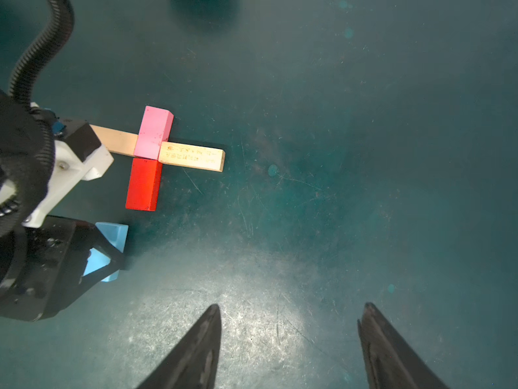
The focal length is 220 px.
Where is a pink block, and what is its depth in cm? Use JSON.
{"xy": [158, 119], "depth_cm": 28.2}
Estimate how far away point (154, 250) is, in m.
0.277
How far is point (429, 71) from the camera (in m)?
0.332
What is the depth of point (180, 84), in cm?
30.4
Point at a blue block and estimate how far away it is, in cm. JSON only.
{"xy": [114, 231], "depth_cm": 25.9}
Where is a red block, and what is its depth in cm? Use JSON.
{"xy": [144, 179], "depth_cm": 27.3}
